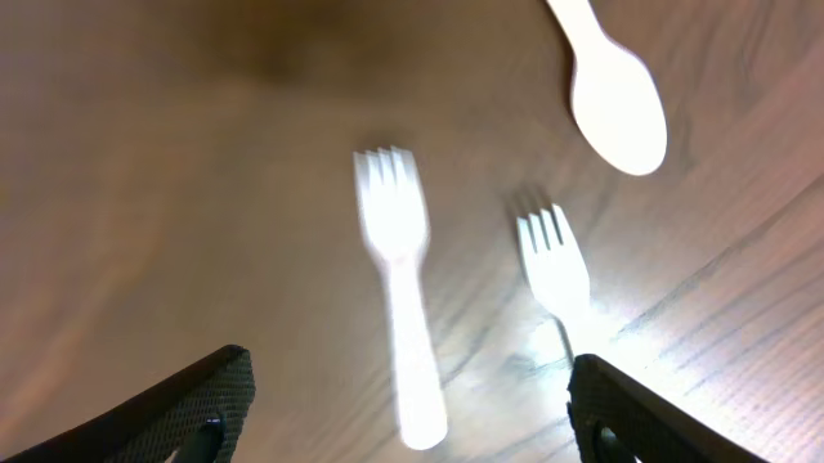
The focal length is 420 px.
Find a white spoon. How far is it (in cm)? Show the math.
Pixel: (616, 100)
Endpoints: (572, 93), (649, 74)
Apparent size = √((649 − 572)² + (93 − 74)²) = 79 px
Physical size ≈ 3.3 cm
Depth = focal length × physical size ÷ apparent size = 420 × 3.3 ÷ 79 = 17.5 cm
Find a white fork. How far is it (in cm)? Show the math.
Pixel: (550, 252)
Endpoints: (534, 295), (587, 275)
Apparent size = √((587 − 534)² + (295 − 275)²) = 57 px
Physical size ≈ 2.7 cm
Depth = focal length × physical size ÷ apparent size = 420 × 2.7 ÷ 57 = 19.9 cm
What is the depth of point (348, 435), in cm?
23.1
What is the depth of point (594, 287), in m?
0.20
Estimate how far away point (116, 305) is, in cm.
21.7
